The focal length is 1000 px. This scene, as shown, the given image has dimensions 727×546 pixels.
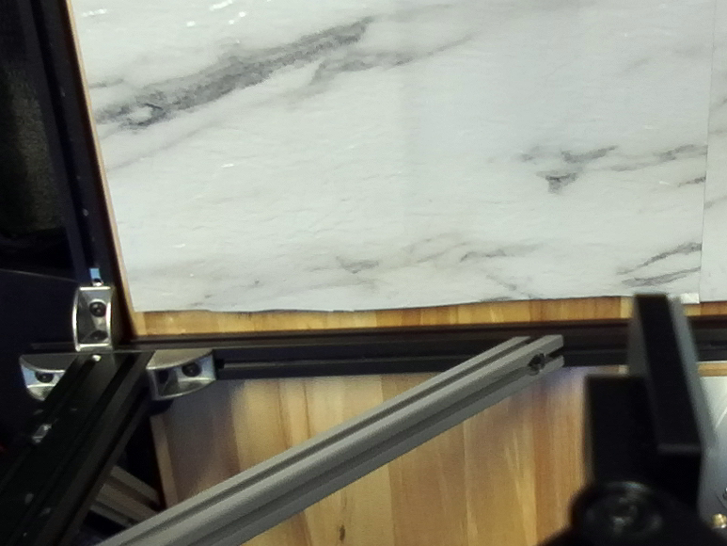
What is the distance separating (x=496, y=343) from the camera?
0.537 m

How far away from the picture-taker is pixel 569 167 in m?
0.503

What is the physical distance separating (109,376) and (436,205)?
0.611 ft

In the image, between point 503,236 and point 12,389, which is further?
point 12,389

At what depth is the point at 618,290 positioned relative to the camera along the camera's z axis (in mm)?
527

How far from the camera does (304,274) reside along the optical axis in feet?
1.775

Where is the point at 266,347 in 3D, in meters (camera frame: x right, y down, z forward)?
(-0.050, 0.041, 0.554)

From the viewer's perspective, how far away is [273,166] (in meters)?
0.520

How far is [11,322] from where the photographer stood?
2.582 feet

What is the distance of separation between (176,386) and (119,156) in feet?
0.399

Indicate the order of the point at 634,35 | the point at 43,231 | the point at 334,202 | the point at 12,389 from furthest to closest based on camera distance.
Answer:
the point at 43,231
the point at 12,389
the point at 334,202
the point at 634,35

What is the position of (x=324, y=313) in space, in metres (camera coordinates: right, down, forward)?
(-0.019, 0.022, 0.549)

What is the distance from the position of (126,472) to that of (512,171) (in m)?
0.284

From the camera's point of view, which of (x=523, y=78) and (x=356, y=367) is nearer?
(x=523, y=78)

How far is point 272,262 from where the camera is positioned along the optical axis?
0.540 m

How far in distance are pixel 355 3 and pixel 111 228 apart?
17.4cm

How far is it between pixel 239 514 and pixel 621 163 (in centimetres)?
25.3

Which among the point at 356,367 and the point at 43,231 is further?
the point at 43,231

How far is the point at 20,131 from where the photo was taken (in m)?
1.462

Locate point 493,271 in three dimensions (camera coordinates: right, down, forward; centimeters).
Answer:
(7.0, -0.1, 52.9)

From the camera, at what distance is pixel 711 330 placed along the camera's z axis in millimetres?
523

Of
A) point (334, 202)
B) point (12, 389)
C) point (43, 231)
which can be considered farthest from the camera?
point (43, 231)

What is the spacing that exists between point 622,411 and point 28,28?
44.8 cm
